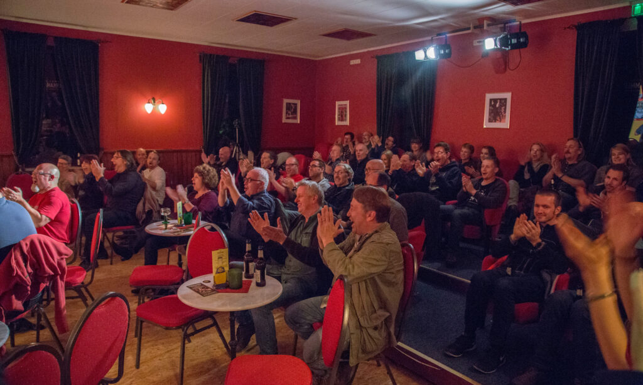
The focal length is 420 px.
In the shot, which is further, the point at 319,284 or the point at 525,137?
the point at 525,137

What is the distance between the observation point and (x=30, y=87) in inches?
282

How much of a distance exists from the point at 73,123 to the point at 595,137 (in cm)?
851

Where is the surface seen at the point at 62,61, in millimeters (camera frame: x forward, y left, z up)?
(7406, 4565, 2318)

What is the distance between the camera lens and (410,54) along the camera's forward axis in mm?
8219

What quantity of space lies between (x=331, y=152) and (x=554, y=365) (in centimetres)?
568

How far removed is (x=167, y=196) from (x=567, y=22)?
23.4ft

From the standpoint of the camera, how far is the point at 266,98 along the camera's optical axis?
32.9 ft

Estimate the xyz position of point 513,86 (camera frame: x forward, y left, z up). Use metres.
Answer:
(6.78, -3.11, 1.71)

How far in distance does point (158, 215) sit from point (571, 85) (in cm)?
631

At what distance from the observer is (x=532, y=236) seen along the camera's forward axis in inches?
118

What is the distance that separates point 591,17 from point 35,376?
23.5 feet

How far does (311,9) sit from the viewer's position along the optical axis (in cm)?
605

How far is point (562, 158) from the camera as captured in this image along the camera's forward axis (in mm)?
6234

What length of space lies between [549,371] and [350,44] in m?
7.42

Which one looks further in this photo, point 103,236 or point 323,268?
point 103,236

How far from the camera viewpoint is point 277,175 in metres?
9.10

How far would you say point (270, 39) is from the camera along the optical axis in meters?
8.46

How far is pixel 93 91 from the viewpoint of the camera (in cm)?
775

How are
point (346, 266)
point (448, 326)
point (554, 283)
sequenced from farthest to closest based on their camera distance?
point (448, 326) > point (554, 283) > point (346, 266)

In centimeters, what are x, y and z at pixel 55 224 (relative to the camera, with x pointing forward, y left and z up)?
(381, 241, -29)

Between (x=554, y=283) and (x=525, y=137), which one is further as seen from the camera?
(x=525, y=137)

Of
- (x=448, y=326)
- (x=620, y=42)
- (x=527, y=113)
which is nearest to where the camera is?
(x=448, y=326)
